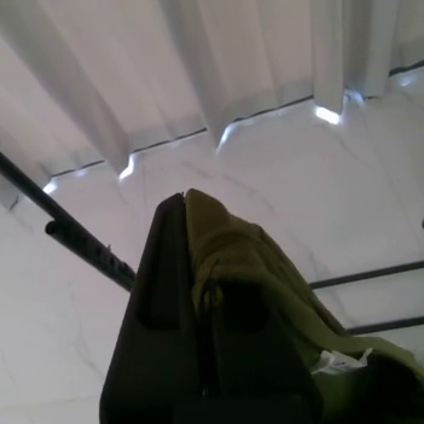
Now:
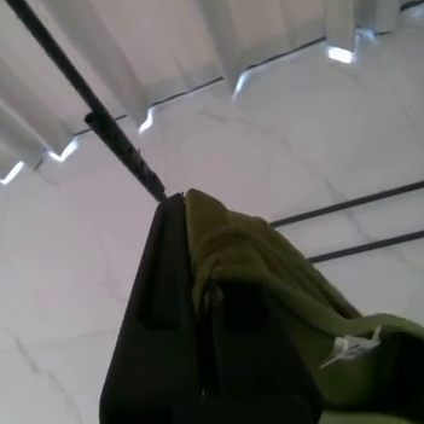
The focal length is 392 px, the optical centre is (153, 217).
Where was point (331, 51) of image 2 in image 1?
[318, 110]
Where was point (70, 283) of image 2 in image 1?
[39, 341]
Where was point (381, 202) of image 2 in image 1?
[364, 282]
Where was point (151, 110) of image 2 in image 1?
[133, 157]
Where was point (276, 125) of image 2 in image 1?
[260, 185]
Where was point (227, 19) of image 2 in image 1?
[213, 75]
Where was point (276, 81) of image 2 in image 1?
[261, 137]
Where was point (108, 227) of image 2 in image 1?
[81, 282]
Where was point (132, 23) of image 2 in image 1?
[114, 74]
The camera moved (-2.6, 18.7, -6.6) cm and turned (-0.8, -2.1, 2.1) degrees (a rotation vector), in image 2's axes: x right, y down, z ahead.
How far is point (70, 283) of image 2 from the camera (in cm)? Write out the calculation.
Match in image 1: (39, 341)
Lens distortion: small
Corrected for the turn = (39, 341) rotated by (0.8, 2.1, -2.1) degrees = (59, 338)
Shift in y = 338 - 283 = 55 px
Pixels from centre = 338 - 217 = 121 px
Depth = (focal length * move down - pixels from centre * move ahead) / shift = (392 * 18.7 - 121 * (-6.6)) / 55 = (7330.4 - (-798.6)) / 55 = 8129 / 55 = 147.8 cm
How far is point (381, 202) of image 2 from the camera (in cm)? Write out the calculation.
Match in image 1: (364, 282)
Lens distortion: small
Corrected for the turn = (364, 282) rotated by (0.8, 2.1, -2.1) degrees = (385, 270)
Shift in y = 270 - 202 = 68 px
Pixels from centre = 270 - 217 = 53 px
Depth = (focal length * move down - pixels from centre * move ahead) / shift = (392 * 18.7 - 53 * (-6.6)) / 68 = (7330.4 - (-349.8)) / 68 = 7680.2 / 68 = 112.9 cm
